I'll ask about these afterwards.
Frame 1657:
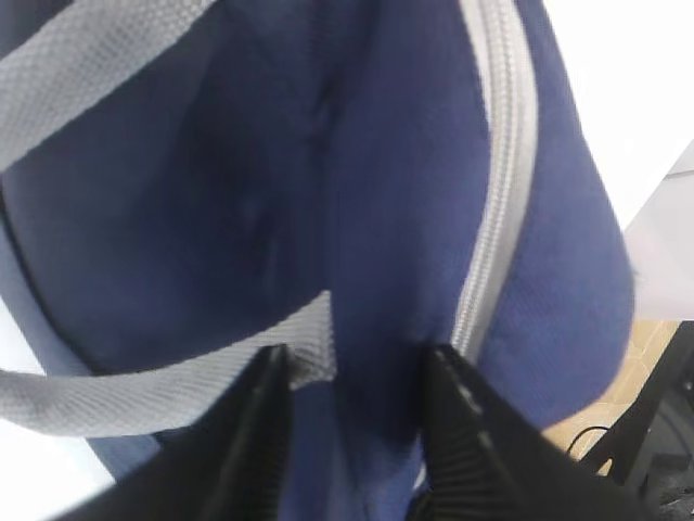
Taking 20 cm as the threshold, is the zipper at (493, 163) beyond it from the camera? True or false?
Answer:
false
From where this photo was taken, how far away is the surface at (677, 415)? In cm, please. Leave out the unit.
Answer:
52.6
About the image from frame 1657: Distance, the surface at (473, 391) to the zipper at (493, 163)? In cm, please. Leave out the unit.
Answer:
5.0
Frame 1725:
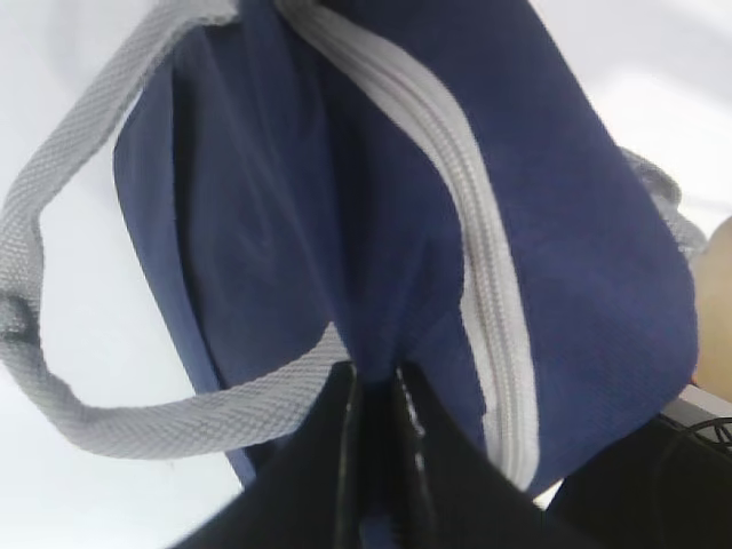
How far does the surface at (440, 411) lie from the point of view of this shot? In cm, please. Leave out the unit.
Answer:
9.7
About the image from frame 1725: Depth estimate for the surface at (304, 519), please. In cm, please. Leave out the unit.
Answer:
6.6
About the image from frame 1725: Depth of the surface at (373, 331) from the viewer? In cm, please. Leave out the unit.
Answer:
11.2
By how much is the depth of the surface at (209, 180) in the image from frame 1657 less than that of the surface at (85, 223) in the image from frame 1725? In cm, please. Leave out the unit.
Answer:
22.1
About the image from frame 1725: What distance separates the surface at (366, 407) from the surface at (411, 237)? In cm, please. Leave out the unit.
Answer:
3.6
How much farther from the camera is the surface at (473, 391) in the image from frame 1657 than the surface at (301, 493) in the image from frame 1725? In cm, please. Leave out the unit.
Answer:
2.1
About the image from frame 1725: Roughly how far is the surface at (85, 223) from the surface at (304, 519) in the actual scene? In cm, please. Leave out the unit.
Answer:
33.0
